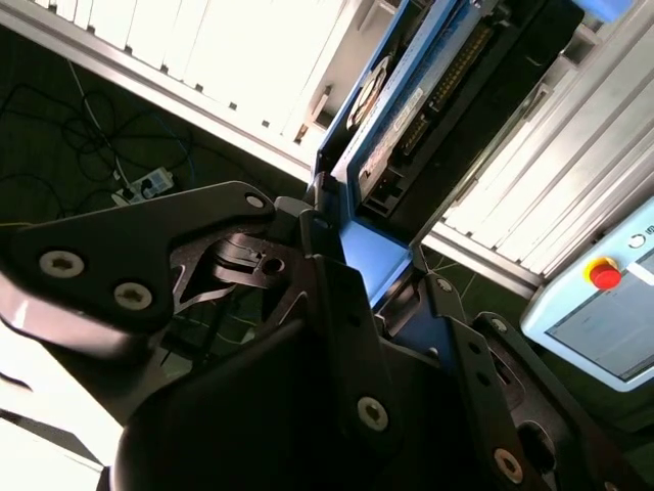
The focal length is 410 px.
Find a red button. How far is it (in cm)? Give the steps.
Location: (605, 276)
Edges: (605, 263), (605, 288)
Span in pixels = 288 − 263 = 25 px
True span ≈ 2.9 cm
Distance = focal length × true span / span in pixels = 410 × 2.9 / 25 = 47.6 cm
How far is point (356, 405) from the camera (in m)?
0.07
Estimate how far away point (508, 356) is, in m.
0.11
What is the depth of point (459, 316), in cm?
11.4
